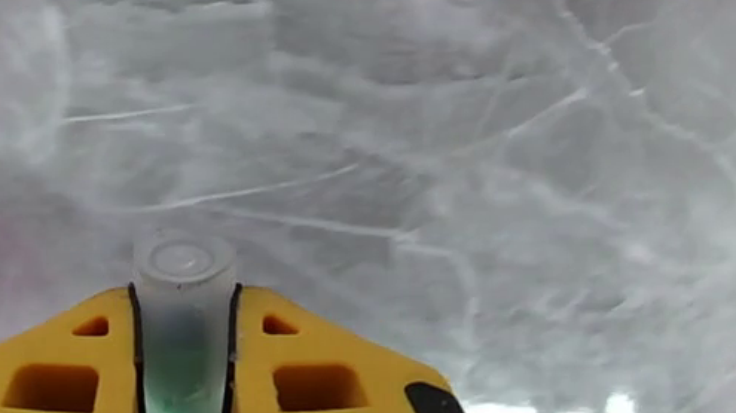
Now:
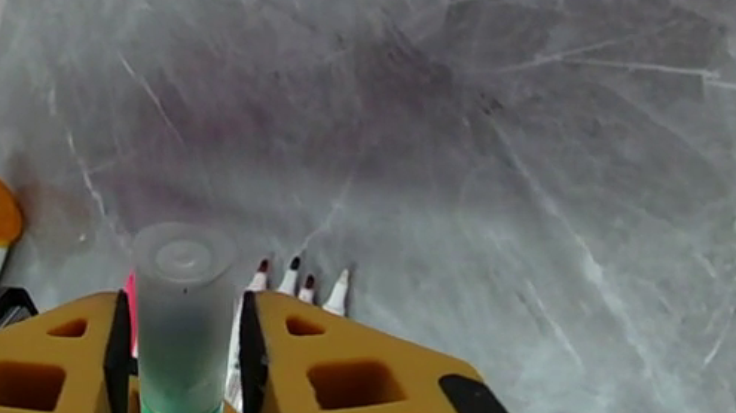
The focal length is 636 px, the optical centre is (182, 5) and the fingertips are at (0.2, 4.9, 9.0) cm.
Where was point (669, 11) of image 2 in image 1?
[342, 153]
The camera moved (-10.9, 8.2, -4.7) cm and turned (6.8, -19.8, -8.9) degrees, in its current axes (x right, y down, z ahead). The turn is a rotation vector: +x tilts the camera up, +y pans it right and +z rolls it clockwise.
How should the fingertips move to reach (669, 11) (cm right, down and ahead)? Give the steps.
Same point in image 1: (342, 153)
Lens distortion: small
Without the rotation = (342, 153) rotated by (-6.8, 19.8, 8.9) degrees = (583, 315)
Disparity in y = 315 − 11 = 304 px
Pixels from centre = 315 − 5 = 310 px
Depth = (focal length × move down − pixels from centre × move ahead) / disparity = (636 × 8.2 − 310 × (-4.7)) / 304 = (5215.2 − (-1457)) / 304 = 6672.2 / 304 = 21.9 cm
Right of the camera ≈ 22.2 cm
Down from the camera ≈ 0.3 cm
From the fingertips = (right, down, depth) − fingertips = (22.2, 0.3, 21.9) − (0.2, 4.9, 9.0) = (22.0, -4.6, 12.9) cm
Between the fingers? no
